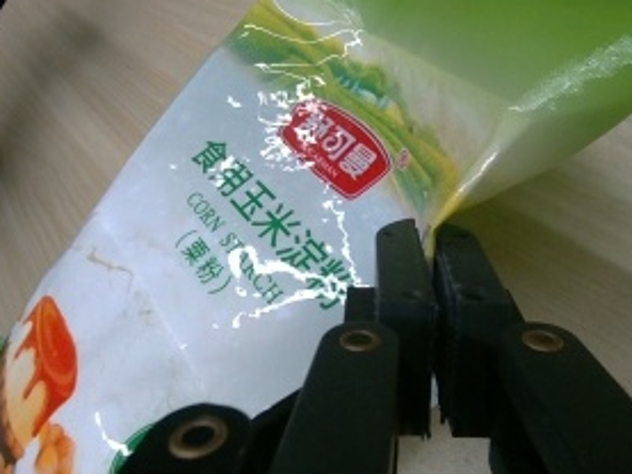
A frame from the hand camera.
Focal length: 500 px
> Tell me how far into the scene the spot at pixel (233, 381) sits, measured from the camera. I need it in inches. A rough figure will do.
Maybe 4 in.
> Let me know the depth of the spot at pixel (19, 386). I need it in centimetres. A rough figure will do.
I'd estimate 14 cm.
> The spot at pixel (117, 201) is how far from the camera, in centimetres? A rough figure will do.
It's 15 cm away.
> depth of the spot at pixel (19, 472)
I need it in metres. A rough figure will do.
Roughly 0.13 m from the viewpoint.
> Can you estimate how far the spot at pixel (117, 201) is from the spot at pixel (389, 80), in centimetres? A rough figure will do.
Around 9 cm.
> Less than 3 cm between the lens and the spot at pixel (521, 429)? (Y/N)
N
